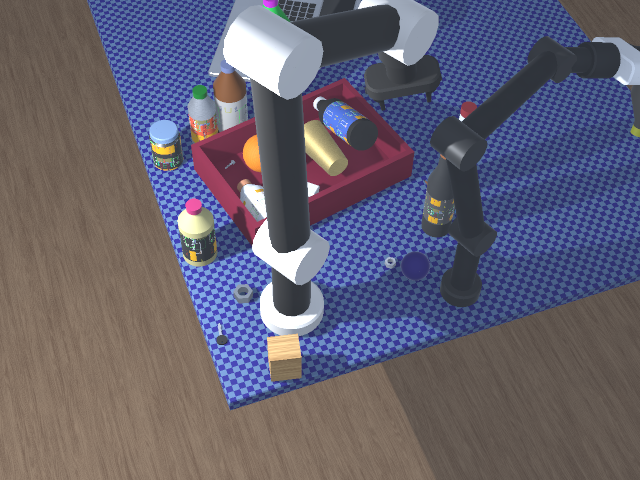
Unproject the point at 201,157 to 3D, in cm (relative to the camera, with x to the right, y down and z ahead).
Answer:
(-24.2, -16.8, 200.3)

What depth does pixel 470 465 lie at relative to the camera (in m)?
2.435

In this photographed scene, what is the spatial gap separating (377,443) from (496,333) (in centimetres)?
47.0

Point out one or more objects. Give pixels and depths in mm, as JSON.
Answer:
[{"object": "bottle", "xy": [197, 234], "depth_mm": 1847}, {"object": "jar", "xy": [165, 145], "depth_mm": 2015}]

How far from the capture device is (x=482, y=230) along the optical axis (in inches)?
67.62

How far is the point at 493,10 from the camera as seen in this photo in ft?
7.927

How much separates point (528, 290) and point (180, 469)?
102.1 centimetres

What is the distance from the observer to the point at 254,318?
1.855m

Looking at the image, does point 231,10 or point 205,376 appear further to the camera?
point 205,376

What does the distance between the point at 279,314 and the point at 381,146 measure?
495 millimetres

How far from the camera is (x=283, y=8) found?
239.1 cm

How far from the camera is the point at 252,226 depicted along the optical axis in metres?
1.899

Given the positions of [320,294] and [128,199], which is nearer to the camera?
[320,294]

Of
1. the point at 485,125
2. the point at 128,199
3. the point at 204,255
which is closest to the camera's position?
the point at 485,125

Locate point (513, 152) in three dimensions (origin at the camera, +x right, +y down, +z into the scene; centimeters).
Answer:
(41.9, -18.9, 212.6)

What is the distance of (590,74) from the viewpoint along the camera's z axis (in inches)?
69.36

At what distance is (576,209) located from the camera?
2030 millimetres

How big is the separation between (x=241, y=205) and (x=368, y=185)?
271 mm
